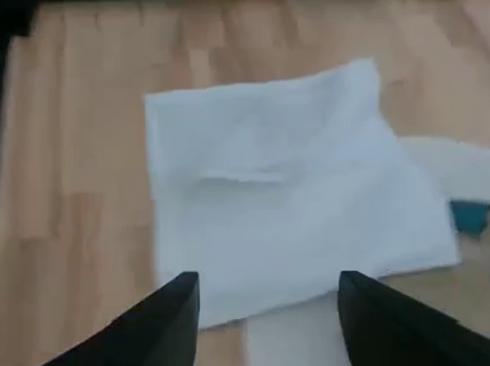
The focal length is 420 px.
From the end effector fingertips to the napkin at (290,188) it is 10.3 in.
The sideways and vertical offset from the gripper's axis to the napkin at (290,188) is 1.7 in to the right and 1.9 in down.
